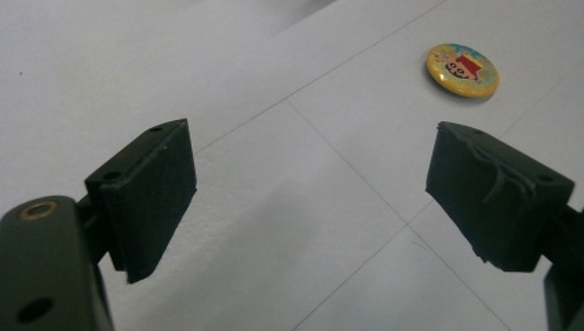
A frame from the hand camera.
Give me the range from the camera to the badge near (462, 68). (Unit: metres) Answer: 0.174 m.
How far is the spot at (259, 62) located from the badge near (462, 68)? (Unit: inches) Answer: 4.7 in.
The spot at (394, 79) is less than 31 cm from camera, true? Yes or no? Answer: Yes.
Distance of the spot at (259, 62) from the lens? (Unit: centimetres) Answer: 18.3 cm.
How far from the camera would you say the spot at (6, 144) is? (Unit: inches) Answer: 6.0 in.
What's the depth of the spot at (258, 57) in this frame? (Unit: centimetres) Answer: 18.5 cm.
